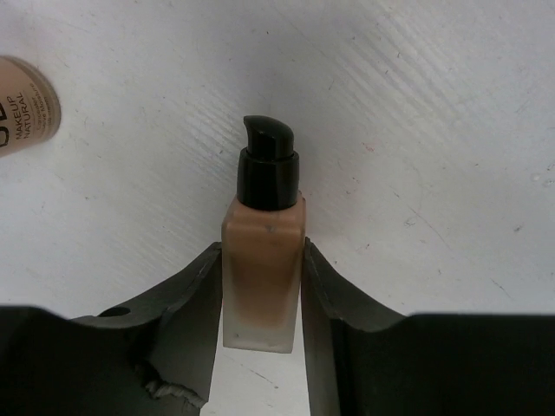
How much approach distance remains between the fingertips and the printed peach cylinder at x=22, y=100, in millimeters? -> Approx. 28 millimeters.
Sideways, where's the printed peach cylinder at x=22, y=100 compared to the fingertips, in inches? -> I'd say 3.5 inches left.
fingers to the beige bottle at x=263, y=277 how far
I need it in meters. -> About 0.018 meters from the beige bottle at x=263, y=277.
